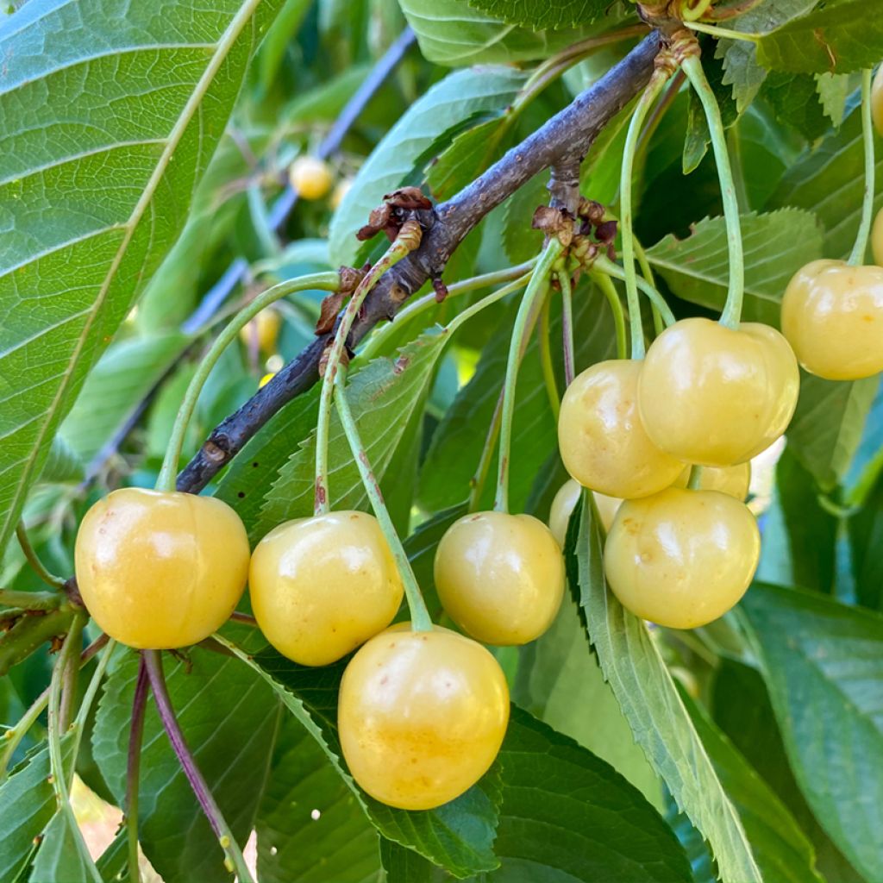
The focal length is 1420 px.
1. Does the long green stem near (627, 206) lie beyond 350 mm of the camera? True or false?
False.
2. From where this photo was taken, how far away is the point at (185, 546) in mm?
167 mm, roughly.
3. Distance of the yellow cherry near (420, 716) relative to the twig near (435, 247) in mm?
Looks like 72 mm.
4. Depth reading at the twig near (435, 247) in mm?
Close to 199 mm.
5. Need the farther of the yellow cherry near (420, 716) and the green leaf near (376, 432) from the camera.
Looks like the green leaf.
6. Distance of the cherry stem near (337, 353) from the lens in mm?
Roughly 179 mm from the viewpoint.
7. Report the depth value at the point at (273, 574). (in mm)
165 mm or so.
